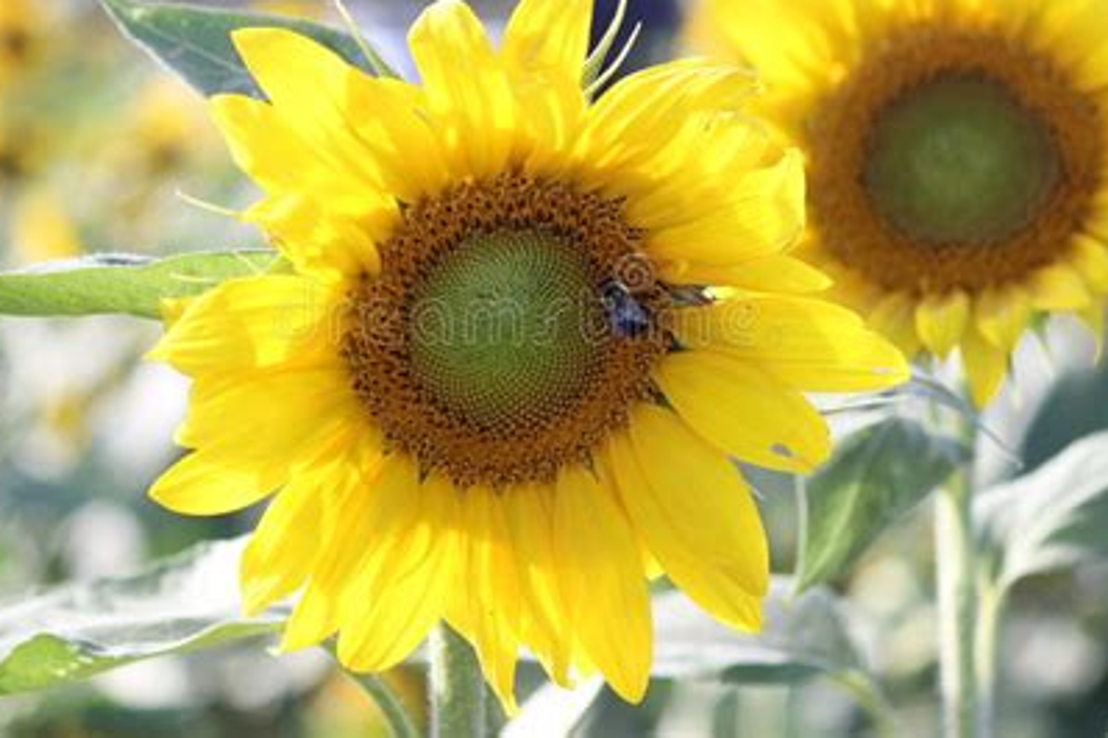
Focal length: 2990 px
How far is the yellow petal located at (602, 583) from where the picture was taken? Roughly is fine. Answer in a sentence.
The yellow petal located at (602, 583) is at a depth of 24 in.
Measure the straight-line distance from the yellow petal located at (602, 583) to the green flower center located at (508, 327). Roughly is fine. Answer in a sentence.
A string stretched from the yellow petal located at (602, 583) to the green flower center located at (508, 327) would measure 2 in.
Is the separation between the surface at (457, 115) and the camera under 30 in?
Yes.
